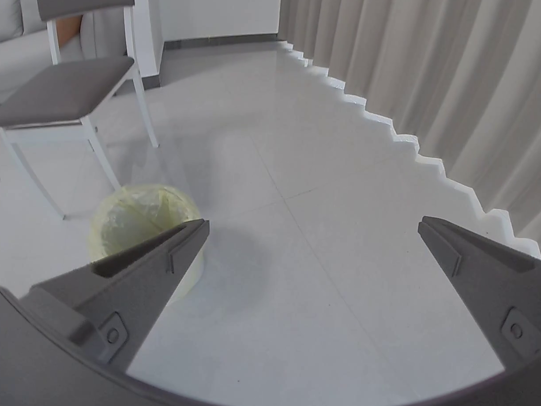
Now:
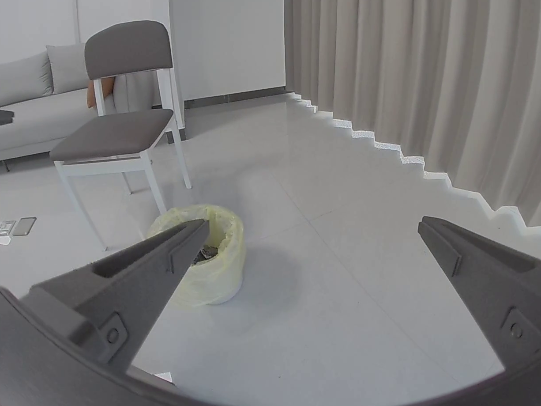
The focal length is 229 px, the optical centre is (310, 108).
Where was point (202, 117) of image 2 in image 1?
[182, 61]
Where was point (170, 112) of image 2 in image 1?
[130, 63]
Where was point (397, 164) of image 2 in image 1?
[388, 141]
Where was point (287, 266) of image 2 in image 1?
[254, 253]
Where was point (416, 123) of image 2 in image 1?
[418, 100]
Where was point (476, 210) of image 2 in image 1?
[467, 208]
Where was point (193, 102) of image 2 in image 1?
[174, 43]
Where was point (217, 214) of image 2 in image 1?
[171, 201]
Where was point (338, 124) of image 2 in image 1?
[330, 83]
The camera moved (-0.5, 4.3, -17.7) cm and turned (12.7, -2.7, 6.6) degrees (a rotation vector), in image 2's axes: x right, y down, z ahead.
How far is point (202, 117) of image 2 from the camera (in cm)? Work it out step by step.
In image 1: (182, 61)
Lens distortion: too large to triangulate
Depth by eye ≈ 198.3 cm
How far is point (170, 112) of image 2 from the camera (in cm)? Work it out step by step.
In image 1: (130, 63)
Lens distortion: too large to triangulate
Depth by eye ≈ 86.1 cm
